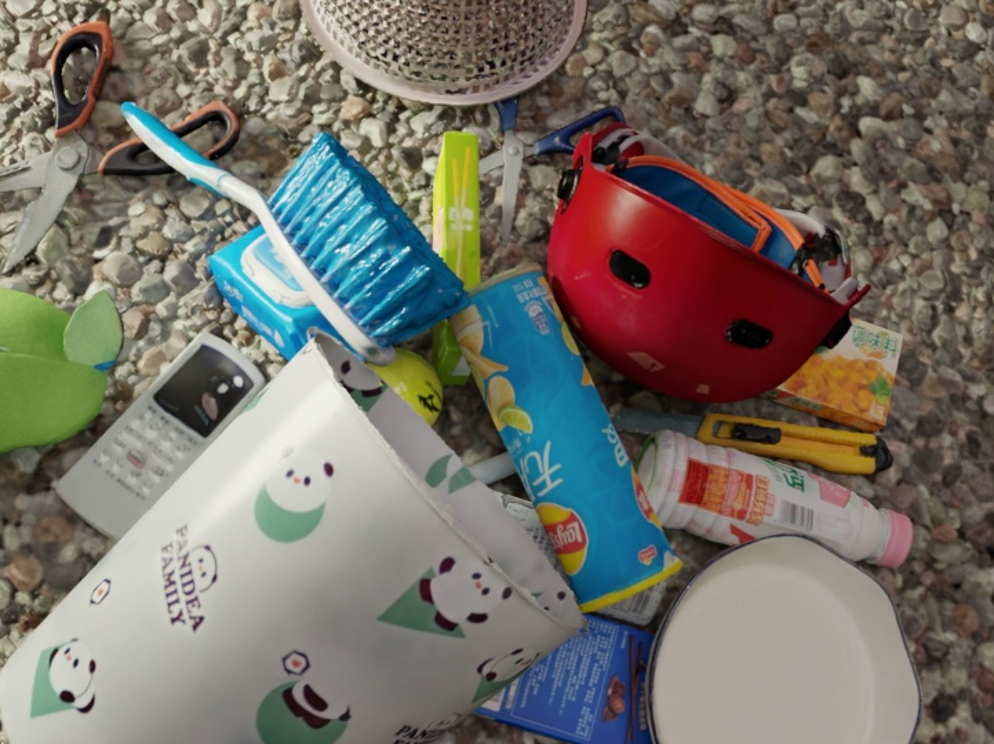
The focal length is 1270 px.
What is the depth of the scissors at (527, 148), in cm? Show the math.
Opposite edges: (433, 244), (621, 112)
Physical size across the view: about 17.4 cm
Size in the image = sqrt((621 - 433)^2 + (244 - 112)^2) = 230 px
Depth = focal length * physical size / size in the image = 1270 * 17.4 / 230 = 96.1 cm
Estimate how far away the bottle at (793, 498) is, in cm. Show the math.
Opposite edges: (637, 470), (910, 549)
Physical size across the view: about 20.0 cm
Size in the image = sqrt((910 - 637)^2 + (549 - 470)^2) = 284 px
Depth = focal length * physical size / size in the image = 1270 * 20.0 / 284 = 89.4 cm
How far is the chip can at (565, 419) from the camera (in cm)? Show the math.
Opposite edges: (486, 281), (633, 593)
Physical size across the view: about 21.6 cm
Size in the image = sqrt((633 - 486)^2 + (593 - 281)^2) = 345 px
Depth = focal length * physical size / size in the image = 1270 * 21.6 / 345 = 79.5 cm
